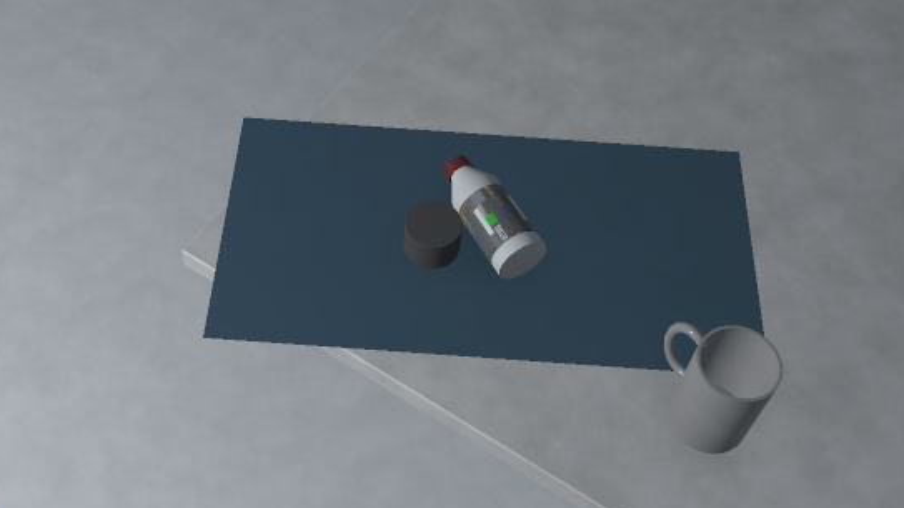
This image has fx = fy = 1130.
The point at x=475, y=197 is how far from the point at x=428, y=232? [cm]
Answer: 6.1
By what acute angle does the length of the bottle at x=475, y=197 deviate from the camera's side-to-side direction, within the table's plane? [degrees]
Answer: 60
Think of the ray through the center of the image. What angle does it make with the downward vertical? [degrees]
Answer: 34
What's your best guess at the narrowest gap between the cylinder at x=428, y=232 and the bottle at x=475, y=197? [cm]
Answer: 0.6
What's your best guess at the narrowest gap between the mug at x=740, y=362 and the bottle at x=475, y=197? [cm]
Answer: 15.3
